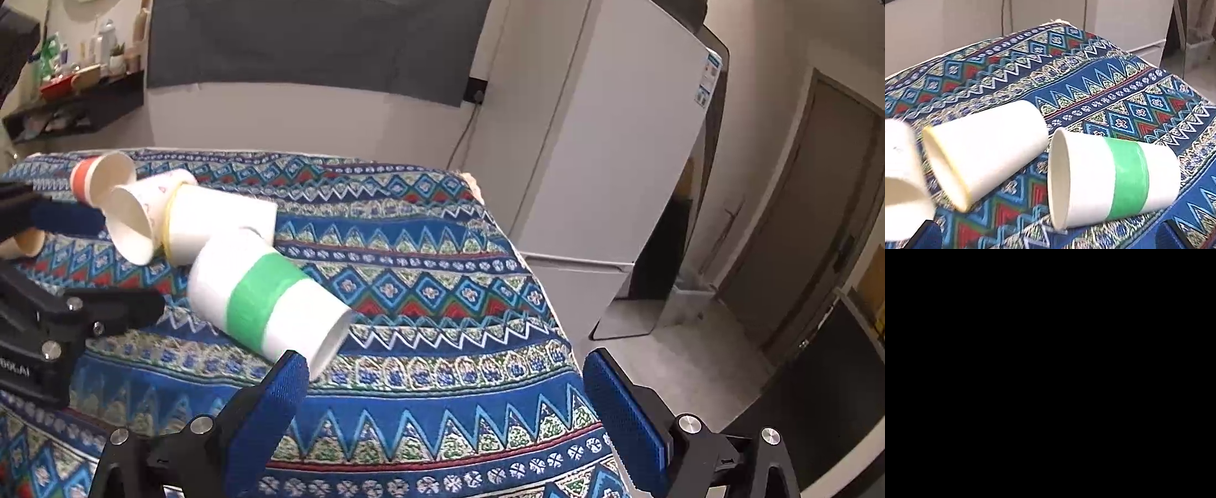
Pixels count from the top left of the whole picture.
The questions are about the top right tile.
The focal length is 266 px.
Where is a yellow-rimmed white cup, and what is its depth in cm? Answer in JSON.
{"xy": [984, 156], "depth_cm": 18.0}
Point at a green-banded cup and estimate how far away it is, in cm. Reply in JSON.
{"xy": [1113, 184], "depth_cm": 16.4}
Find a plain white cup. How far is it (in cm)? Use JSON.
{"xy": [887, 186], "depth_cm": 17.9}
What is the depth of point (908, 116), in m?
0.29
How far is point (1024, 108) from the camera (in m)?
0.22
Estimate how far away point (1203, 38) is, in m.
1.78
